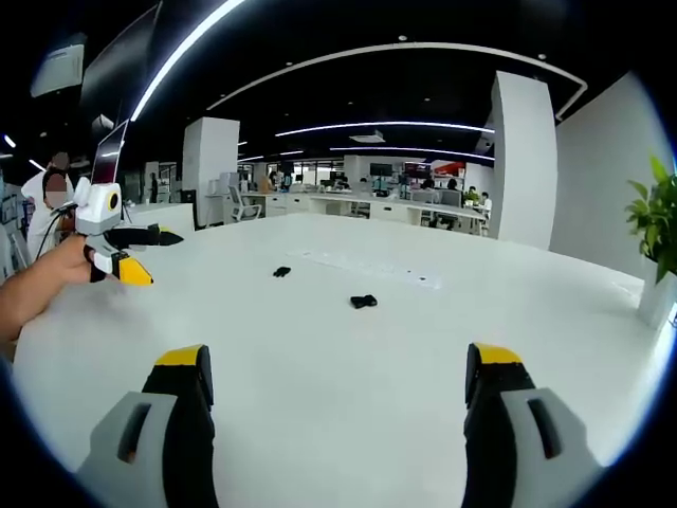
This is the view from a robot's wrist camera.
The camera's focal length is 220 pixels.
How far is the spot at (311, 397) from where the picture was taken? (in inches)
Maybe 5.4 inches.
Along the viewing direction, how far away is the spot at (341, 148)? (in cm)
I'd estimate 498.6 centimeters.
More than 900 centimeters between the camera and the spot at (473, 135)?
No
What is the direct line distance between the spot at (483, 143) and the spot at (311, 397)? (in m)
Looks like 5.612 meters.
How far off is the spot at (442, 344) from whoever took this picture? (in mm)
194 millimeters or so.
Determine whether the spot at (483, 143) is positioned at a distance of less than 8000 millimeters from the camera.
Yes
